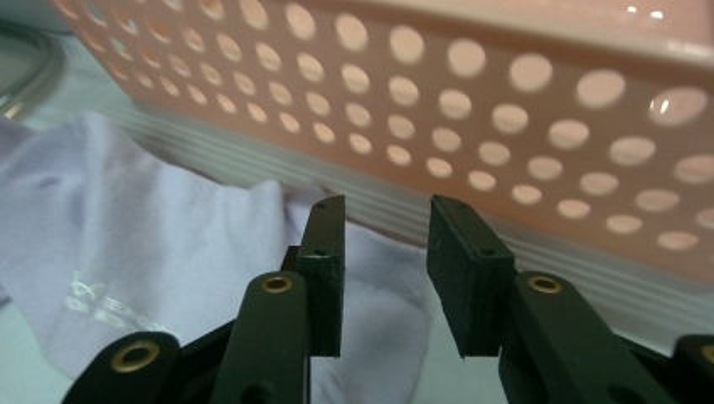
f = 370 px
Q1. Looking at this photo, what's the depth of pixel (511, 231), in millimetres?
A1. Roughly 137 mm

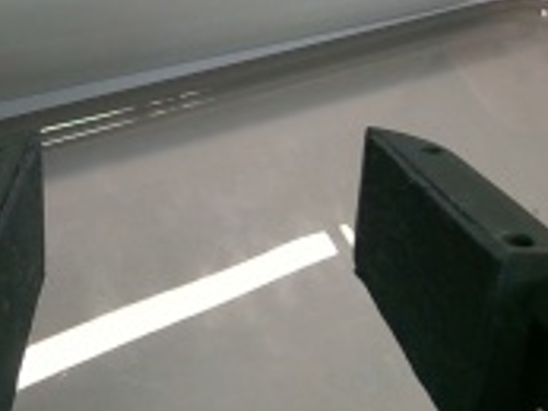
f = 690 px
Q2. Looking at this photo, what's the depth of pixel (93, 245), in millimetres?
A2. Roughly 151 mm

